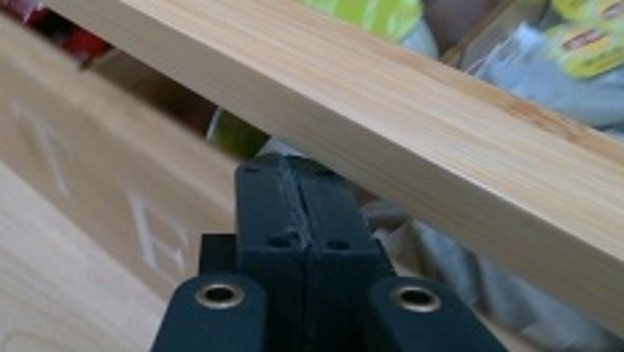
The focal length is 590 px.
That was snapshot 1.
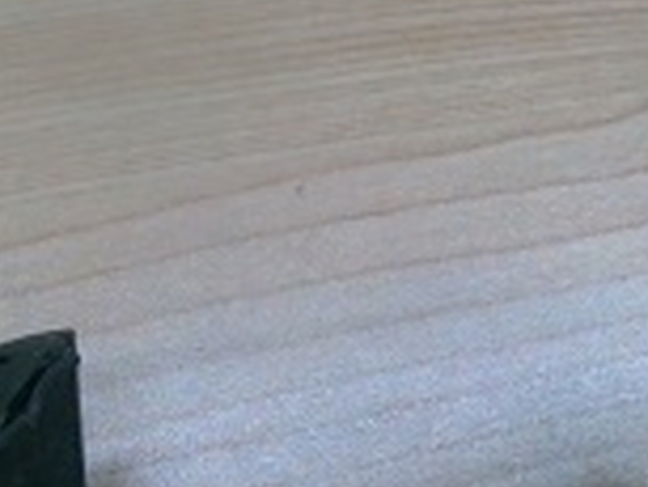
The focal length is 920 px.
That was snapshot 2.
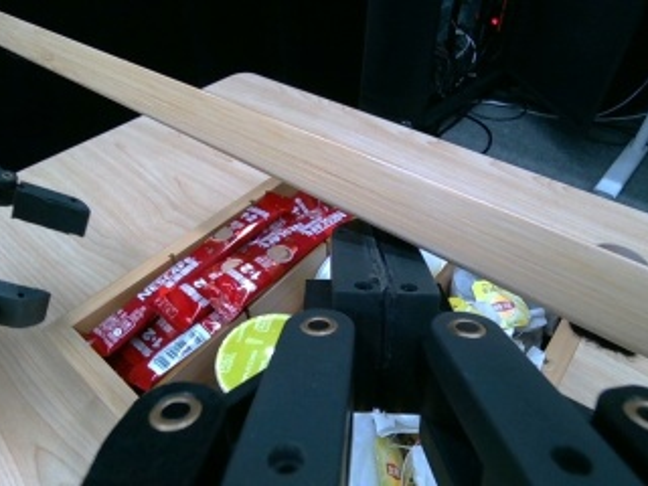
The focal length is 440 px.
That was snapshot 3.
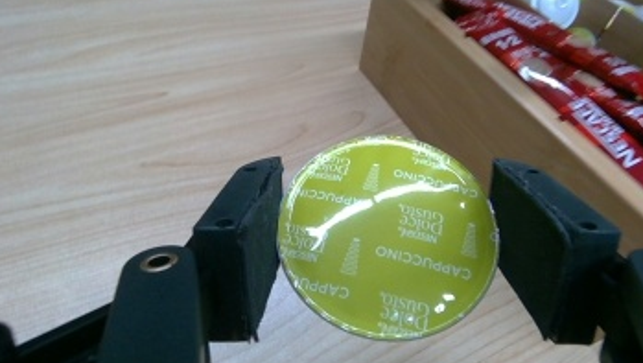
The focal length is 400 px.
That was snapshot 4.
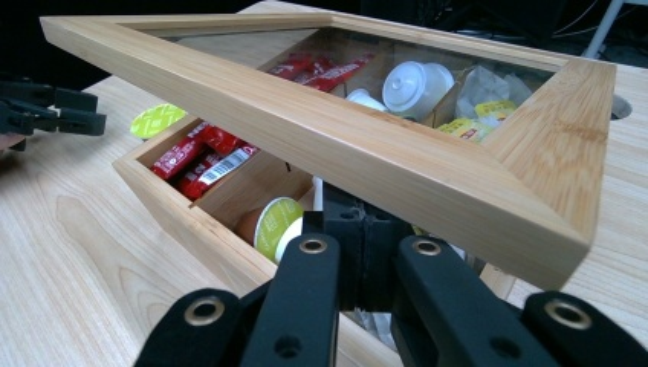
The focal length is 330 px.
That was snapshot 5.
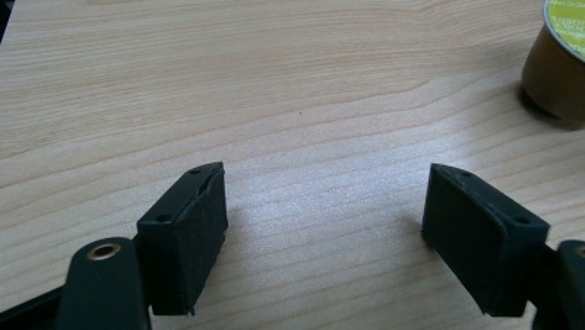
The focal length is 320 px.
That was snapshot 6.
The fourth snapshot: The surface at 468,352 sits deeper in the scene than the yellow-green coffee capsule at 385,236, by 4 in.
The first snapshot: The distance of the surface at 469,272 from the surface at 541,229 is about 1 in.
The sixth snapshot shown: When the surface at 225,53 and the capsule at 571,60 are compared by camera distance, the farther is the surface at 225,53.
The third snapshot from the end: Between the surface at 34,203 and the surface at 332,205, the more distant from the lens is the surface at 34,203.
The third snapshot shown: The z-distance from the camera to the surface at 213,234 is 12 in.
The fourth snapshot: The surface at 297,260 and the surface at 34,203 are 7 in apart.
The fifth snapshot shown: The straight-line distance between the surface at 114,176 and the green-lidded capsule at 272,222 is 9 in.
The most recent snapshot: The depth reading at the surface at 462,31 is 6 in.
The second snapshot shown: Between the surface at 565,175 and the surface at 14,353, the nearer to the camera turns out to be the surface at 14,353.
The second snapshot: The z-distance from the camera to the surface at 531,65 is 6 in.
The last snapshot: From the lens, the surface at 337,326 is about 4 in away.
